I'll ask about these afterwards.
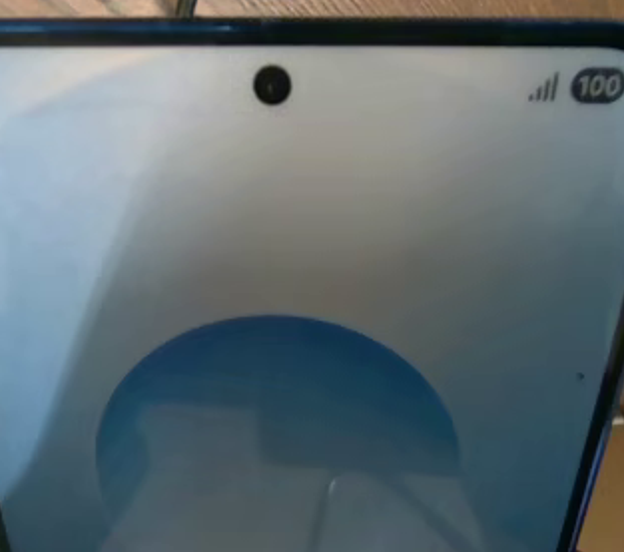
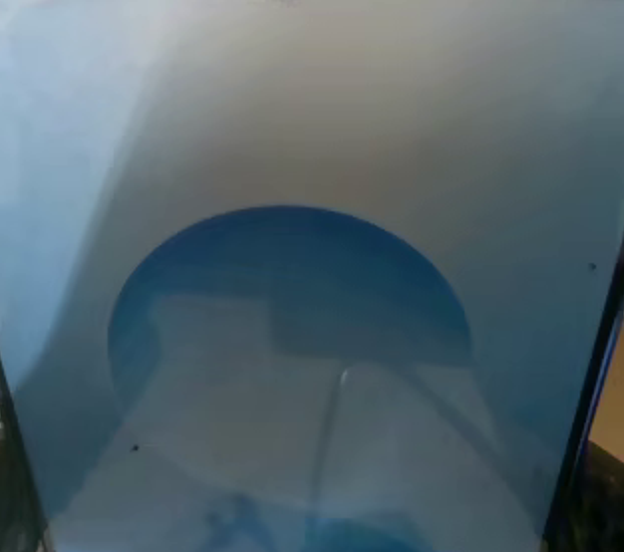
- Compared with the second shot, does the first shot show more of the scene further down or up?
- Up.
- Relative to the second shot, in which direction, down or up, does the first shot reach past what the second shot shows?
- Up.
